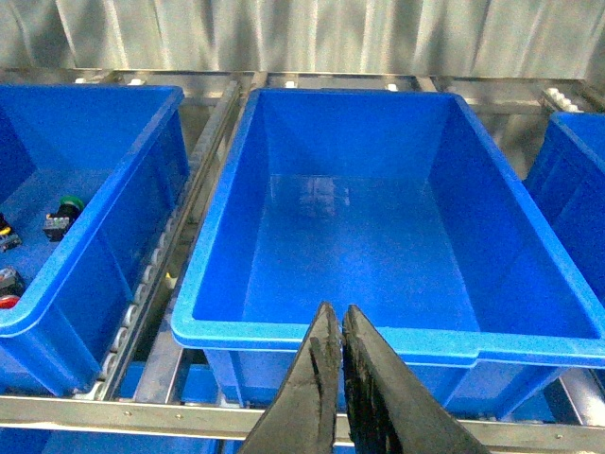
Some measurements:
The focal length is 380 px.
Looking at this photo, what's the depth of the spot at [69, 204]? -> 62.3cm
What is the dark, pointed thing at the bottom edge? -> It looks like the robot's gripper, with its fingers pointing into the scene.
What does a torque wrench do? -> It tightens a bolt or nut to a chosen torque.
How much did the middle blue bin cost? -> I can't tell the price of the bin from the photo.
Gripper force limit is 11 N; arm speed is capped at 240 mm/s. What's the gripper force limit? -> 11 N.
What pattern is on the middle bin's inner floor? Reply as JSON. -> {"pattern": "plain"}
